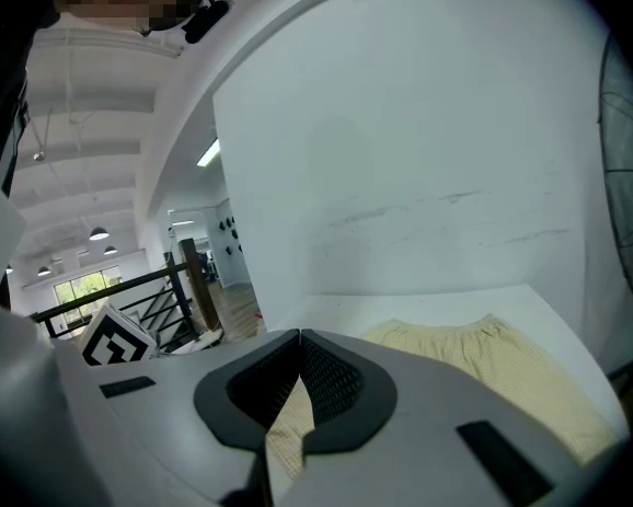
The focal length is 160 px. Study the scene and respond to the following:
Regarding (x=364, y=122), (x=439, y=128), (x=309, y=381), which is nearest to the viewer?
(x=309, y=381)

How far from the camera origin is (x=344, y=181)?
539 mm

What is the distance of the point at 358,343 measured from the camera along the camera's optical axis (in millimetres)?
87

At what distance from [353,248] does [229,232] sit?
420.0cm

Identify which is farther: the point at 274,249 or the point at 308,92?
the point at 274,249

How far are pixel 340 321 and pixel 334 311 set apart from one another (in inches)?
2.56

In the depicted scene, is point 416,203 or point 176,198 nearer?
point 416,203

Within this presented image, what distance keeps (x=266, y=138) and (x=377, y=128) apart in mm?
492

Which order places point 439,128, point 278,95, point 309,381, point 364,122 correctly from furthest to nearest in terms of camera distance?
point 278,95
point 364,122
point 439,128
point 309,381

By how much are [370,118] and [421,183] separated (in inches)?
10.29

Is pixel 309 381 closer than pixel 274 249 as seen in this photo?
Yes

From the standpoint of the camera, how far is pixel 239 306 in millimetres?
3043

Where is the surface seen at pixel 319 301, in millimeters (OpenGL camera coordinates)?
(12, -192, -650)

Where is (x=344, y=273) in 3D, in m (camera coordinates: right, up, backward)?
(0.107, -0.076, -0.630)

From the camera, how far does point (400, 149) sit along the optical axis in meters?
0.42

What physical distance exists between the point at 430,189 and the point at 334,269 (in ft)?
1.41

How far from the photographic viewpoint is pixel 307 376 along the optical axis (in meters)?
0.09

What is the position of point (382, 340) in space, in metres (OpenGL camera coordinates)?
(0.163, -0.210, -0.370)

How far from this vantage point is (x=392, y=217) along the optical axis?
1.619 ft

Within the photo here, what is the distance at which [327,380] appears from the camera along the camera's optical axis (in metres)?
0.08

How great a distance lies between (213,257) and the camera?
393.5 cm

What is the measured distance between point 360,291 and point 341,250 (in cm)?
17.4

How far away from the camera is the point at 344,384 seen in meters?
0.07
